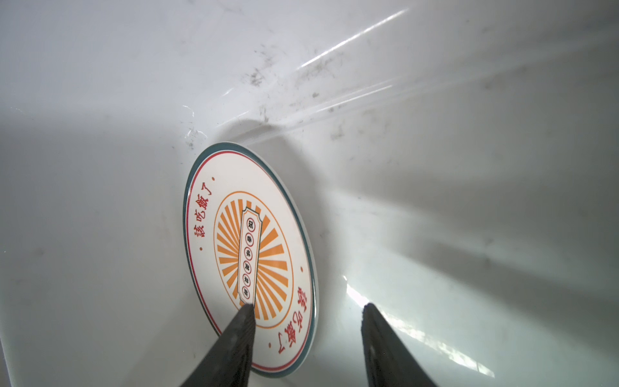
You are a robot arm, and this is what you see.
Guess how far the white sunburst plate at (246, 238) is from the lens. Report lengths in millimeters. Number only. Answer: 178
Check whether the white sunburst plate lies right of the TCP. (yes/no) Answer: no
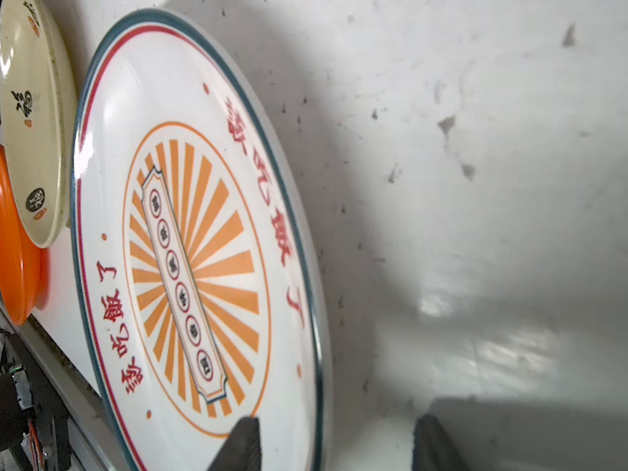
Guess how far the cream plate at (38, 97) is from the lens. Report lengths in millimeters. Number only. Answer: 294
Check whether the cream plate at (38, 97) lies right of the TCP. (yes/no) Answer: no
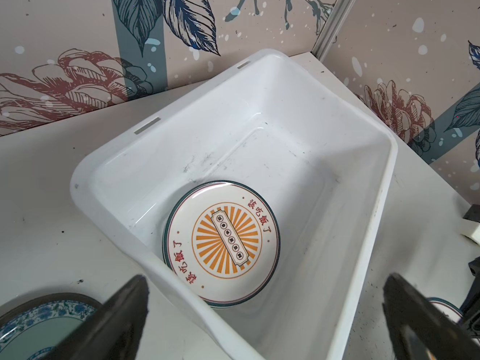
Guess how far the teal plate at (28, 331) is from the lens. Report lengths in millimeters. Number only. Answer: 274
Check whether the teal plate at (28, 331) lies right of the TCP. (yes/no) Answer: no
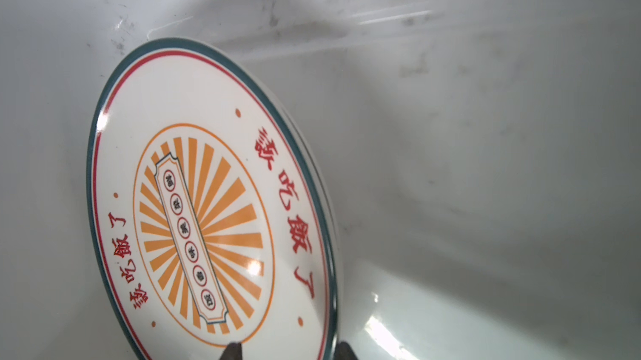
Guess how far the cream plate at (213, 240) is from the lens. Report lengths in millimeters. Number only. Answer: 140
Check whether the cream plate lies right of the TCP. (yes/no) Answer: no
